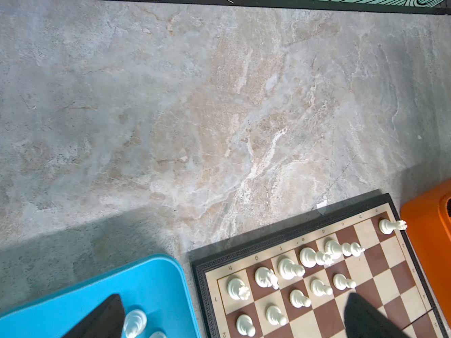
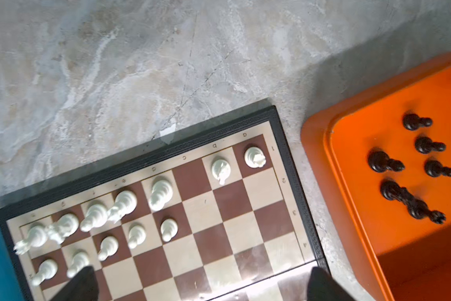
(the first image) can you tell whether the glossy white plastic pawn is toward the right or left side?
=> Right.
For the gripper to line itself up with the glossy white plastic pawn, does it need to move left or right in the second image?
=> Left.
